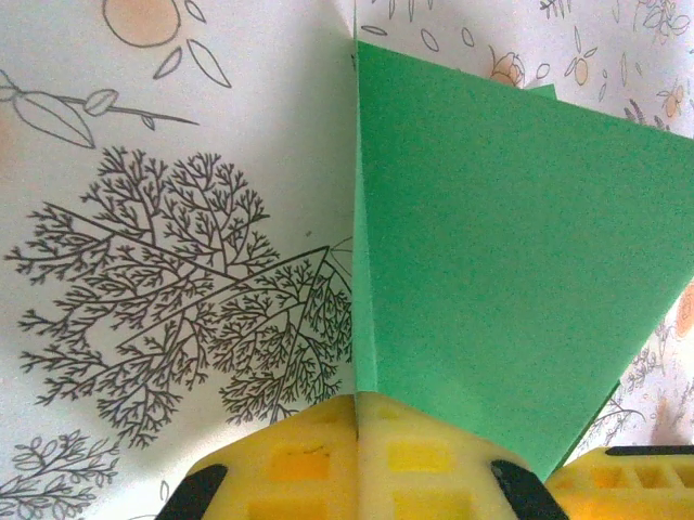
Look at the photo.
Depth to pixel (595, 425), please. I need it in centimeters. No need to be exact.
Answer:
22 centimeters, roughly.
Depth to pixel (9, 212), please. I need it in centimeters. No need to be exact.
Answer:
7 centimeters, roughly.
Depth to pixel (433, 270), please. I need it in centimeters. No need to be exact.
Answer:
10 centimeters, roughly.
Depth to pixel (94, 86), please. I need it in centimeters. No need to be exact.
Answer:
7 centimeters, roughly.
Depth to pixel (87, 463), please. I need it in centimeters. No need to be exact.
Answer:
8 centimeters, roughly.
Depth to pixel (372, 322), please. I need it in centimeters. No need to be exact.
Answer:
11 centimeters, roughly.
